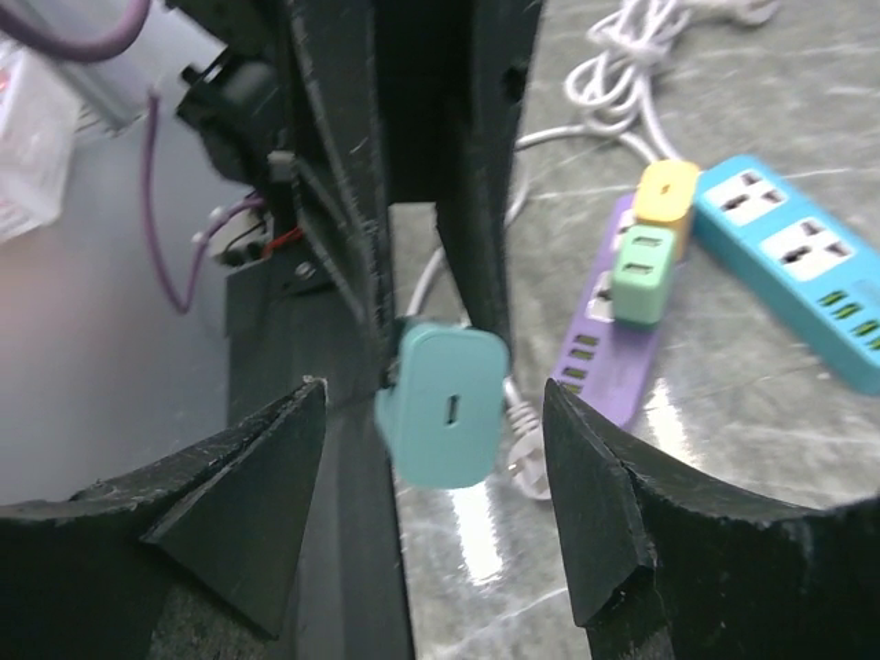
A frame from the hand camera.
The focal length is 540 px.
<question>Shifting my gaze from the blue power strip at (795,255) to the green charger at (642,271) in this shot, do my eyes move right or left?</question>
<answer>left</answer>
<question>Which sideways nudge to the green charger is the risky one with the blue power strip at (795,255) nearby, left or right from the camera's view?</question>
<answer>right</answer>
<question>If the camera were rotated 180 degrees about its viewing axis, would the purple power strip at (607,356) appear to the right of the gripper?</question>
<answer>no</answer>
